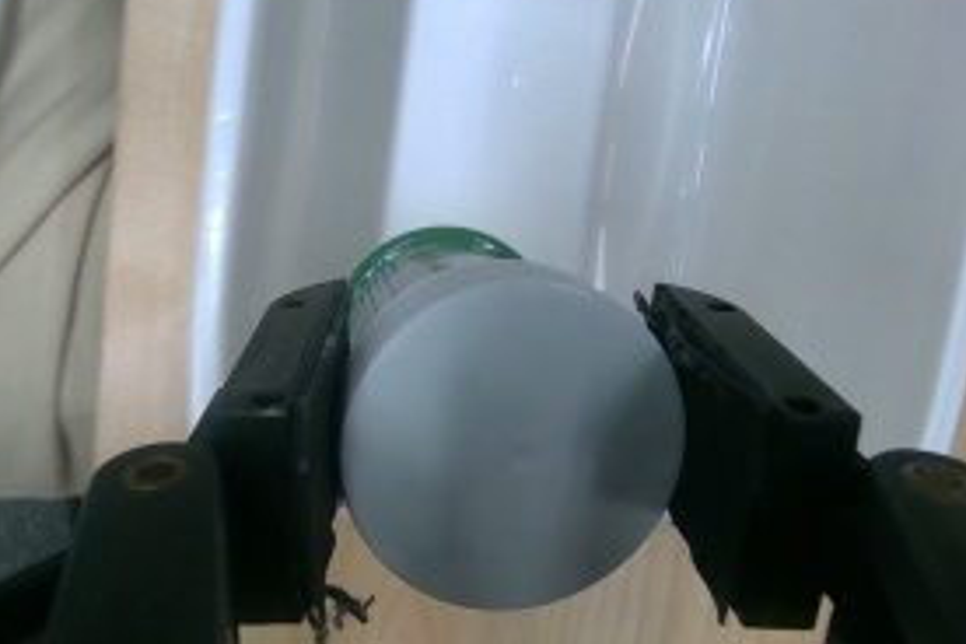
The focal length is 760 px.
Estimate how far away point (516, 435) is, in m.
0.083
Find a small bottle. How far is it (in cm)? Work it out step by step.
Pixel: (512, 435)
Edge pixels: (501, 608), (523, 259)
Size in pixels = √((523 - 501)² + (608 - 259)²) = 350 px
Actual size ≈ 4.0 cm
Distance = focal length · actual size / size in pixels = 760 · 4.0 / 350 = 8.7 cm
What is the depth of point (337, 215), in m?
0.282
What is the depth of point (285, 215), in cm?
27.7
